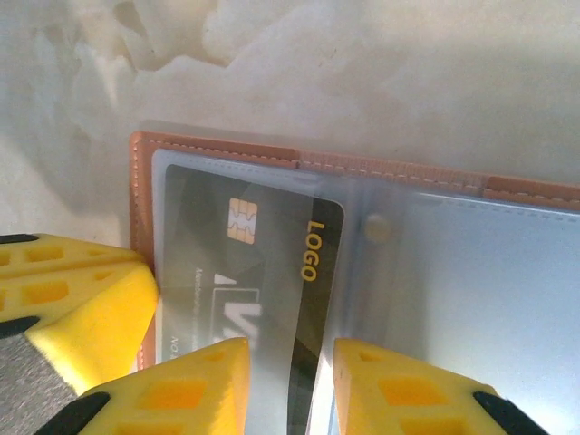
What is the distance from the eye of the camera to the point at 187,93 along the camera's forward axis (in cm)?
10.6

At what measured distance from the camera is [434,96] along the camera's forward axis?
0.078 meters

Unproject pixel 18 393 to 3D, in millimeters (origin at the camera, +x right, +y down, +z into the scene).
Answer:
(-59, 38, 77)

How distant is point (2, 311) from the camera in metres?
0.081

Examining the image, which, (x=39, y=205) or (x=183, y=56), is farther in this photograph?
(x=39, y=205)

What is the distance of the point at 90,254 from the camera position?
11.1 cm

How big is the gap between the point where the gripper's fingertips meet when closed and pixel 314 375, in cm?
0.9

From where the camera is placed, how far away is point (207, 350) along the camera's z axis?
0.081m

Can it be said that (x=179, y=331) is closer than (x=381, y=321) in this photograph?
No

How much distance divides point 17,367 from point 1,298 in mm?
20

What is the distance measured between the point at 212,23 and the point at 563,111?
8.7cm

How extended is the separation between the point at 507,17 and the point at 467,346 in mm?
70

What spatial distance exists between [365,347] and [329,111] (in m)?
0.058

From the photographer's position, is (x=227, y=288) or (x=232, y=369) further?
(x=227, y=288)

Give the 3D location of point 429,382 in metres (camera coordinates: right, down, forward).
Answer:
(0.027, 0.031, 0.069)

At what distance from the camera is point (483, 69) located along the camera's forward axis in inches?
2.87

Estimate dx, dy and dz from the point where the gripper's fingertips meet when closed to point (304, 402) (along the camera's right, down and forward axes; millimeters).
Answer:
(3, 15, 6)

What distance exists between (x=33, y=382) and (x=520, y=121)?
0.119m

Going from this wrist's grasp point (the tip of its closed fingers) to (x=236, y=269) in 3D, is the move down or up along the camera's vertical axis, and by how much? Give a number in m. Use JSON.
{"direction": "up", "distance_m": 0.022}

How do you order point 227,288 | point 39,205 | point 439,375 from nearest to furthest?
point 439,375
point 227,288
point 39,205

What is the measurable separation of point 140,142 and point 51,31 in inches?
2.18

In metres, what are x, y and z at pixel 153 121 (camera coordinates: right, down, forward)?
(-0.044, -0.032, 0.114)

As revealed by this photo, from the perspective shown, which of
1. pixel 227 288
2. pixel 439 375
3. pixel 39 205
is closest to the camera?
pixel 439 375

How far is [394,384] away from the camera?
7.0cm

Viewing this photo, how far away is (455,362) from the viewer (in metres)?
0.083

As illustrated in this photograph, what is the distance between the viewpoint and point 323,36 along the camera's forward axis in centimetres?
8.6

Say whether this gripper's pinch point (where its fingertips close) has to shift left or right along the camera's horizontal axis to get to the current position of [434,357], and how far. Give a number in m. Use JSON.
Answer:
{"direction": "right", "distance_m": 0.034}
